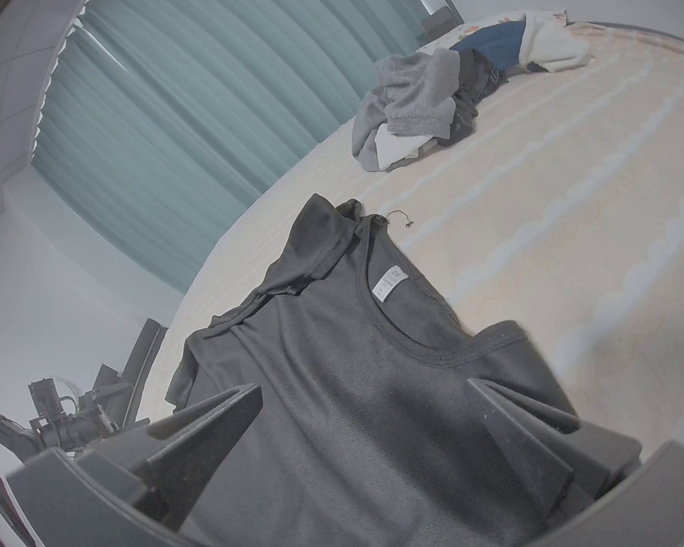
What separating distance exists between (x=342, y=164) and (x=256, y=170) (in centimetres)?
125.4

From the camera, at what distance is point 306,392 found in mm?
171

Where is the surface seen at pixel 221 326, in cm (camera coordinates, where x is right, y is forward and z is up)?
(-21.6, 36.8, -9.3)

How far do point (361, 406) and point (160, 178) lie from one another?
2141 millimetres

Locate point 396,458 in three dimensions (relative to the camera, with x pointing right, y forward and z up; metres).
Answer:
(0.029, 0.099, -0.103)

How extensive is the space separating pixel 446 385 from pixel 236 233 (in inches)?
43.71

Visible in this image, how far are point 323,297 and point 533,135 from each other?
29.1 centimetres

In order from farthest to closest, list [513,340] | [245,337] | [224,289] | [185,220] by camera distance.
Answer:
[185,220], [224,289], [245,337], [513,340]

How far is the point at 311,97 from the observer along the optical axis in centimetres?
117.3

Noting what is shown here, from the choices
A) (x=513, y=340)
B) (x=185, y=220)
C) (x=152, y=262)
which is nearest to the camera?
(x=513, y=340)

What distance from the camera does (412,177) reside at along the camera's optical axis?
0.868 feet

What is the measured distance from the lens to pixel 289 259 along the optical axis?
0.969ft

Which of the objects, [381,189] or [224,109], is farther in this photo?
[224,109]

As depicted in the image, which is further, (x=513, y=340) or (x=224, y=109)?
(x=224, y=109)

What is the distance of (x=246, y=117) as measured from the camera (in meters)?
1.224

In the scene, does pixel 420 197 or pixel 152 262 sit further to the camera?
pixel 152 262

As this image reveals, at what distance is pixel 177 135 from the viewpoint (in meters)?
1.231

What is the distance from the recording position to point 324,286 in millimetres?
243

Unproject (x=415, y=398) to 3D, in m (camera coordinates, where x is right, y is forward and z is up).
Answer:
(0.042, 0.115, -0.073)

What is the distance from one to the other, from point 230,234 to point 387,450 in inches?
51.31

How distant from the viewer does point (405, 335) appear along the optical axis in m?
0.145

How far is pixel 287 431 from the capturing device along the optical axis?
160 millimetres

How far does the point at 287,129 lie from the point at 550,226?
62.56 inches
